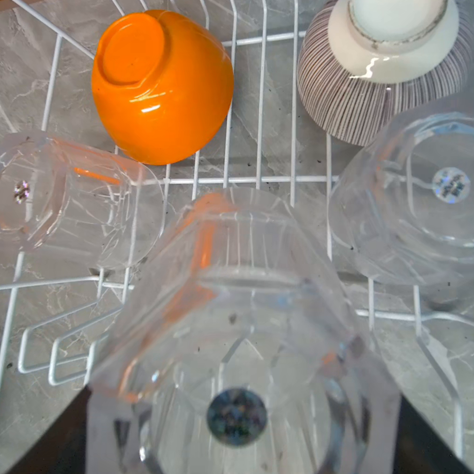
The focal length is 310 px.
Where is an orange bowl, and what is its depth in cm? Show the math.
Position in the image: (161, 71)
Edges: (92, 87), (233, 87)
Size in pixels = 233 - 92 = 141 px
Physical size: about 10.1 cm
Distance from the camera = focal length * physical size / size in pixels = 310 * 10.1 / 141 = 22.2 cm
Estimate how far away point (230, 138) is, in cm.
26.8
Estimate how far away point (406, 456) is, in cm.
6.5
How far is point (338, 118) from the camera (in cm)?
20.1
